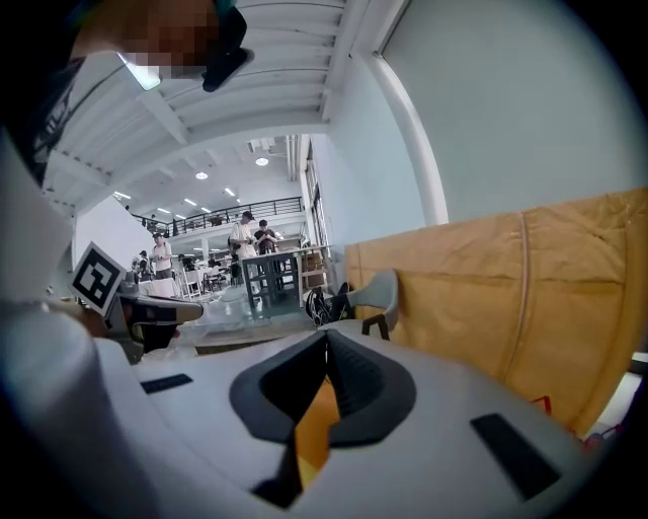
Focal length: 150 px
Question: What's the depth of the spot at pixel (265, 277) in this frame?
Answer: approx. 2.20 meters

Question: which is nearer, the spot at pixel (456, 164) or the spot at pixel (227, 332)
Answer: the spot at pixel (456, 164)

Question: depth check: the spot at pixel (187, 217) vs the spot at pixel (427, 165), which is farther
Answer: the spot at pixel (187, 217)

Question: Would the spot at pixel (392, 293) be more than 0.3 meters from the camera in this shot?
Answer: yes

Question: Could you estimate how far the spot at pixel (231, 167) is from the camera?
Answer: approx. 5.25 meters

